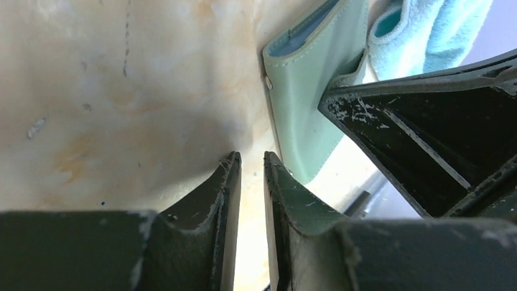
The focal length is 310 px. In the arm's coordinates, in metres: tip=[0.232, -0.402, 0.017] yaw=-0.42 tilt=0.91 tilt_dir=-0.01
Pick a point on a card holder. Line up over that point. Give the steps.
Card holder: at (314, 53)
Spot straight below the gripper: (238, 152)
Offset right in the image ≈ 0.031 m
Offset up in the image ≈ 0.047 m
Image right, in the arm's axes = (cos(yaw), sin(yaw)) = (cos(-0.42), sin(-0.42)) = (0.913, -0.408)
Image up, in the arm's axes = (-sin(yaw), cos(yaw)) = (0.408, 0.913)
Move = offset right × image right + offset up × image up = 0.031 × (0.913, -0.408) + 0.047 × (0.408, 0.913) = (0.047, 0.030) m
Goal = tip + move = (0.232, -0.402) + (0.047, 0.030) = (0.279, -0.372) m
Distance to move = √(0.047² + 0.030²) = 0.056 m
Lined up already (within 0.02 m)? 0.056 ≥ 0.02, so no
